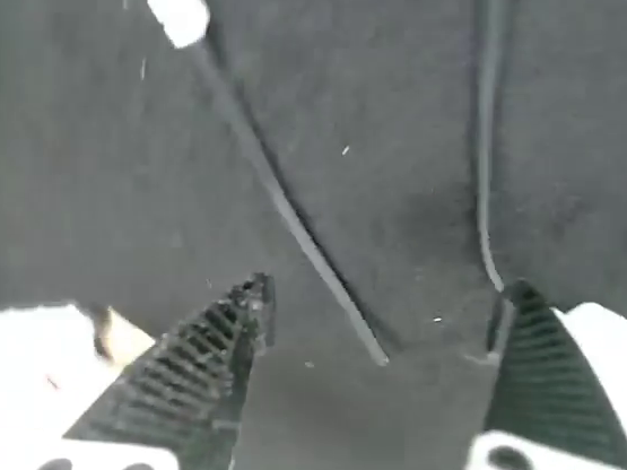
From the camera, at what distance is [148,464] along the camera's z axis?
0.245ft

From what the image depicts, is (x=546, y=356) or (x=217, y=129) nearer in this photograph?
(x=546, y=356)

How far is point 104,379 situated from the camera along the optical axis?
9.14 inches

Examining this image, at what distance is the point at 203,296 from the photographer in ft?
0.665

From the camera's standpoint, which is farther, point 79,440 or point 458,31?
point 458,31

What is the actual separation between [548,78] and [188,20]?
0.098m

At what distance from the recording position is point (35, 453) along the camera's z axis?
0.252 feet

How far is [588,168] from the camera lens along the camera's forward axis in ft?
0.468

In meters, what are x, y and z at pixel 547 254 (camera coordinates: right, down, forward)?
(0.074, 0.006, 0.161)

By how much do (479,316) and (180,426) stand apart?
0.414 feet

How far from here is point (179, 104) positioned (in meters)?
0.157

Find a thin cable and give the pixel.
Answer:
(281, 207)

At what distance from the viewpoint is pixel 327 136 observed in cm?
15.3

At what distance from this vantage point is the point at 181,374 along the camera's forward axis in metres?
0.096

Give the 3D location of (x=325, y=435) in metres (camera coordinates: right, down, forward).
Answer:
(0.006, 0.094, 0.241)

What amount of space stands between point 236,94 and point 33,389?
16.8cm

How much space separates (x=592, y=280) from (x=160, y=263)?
0.499ft

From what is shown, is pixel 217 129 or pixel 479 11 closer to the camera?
pixel 479 11
